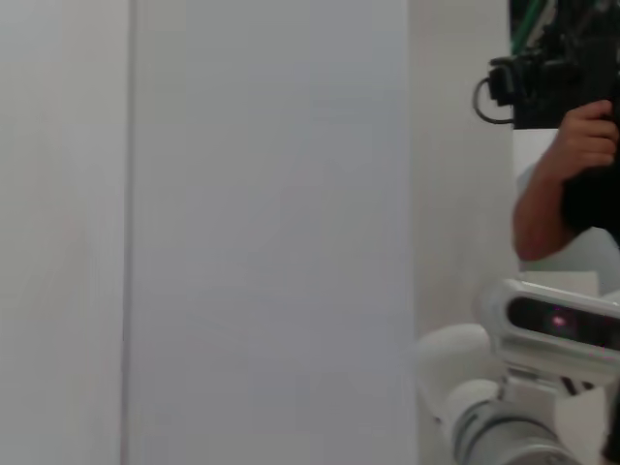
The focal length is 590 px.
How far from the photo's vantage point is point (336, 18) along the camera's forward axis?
74.1 cm

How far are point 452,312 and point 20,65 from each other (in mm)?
1061

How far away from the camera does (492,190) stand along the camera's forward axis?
1.377 metres

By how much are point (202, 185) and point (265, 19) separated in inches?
8.79

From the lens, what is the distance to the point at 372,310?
0.740 meters

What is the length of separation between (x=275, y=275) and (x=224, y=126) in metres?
0.201

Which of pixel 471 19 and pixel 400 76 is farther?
pixel 471 19

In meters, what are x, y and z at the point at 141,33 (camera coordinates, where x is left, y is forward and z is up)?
(0.208, 0.766, 0.260)

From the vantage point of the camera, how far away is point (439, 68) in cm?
140.0

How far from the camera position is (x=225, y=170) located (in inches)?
29.51

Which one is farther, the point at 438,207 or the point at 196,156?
the point at 438,207

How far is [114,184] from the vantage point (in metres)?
0.751

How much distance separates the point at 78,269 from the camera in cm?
67.9

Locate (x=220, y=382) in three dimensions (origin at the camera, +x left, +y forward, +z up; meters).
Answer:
(0.103, 0.735, -0.183)

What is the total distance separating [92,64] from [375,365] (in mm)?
502

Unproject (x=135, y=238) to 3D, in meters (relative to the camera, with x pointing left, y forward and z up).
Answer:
(0.213, 0.750, -0.005)

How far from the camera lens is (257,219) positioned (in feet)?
2.446

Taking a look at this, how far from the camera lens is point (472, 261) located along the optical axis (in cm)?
137.2

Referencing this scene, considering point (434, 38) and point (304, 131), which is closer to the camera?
point (304, 131)

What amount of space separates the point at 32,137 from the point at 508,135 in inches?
43.22

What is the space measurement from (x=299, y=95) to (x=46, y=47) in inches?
11.48
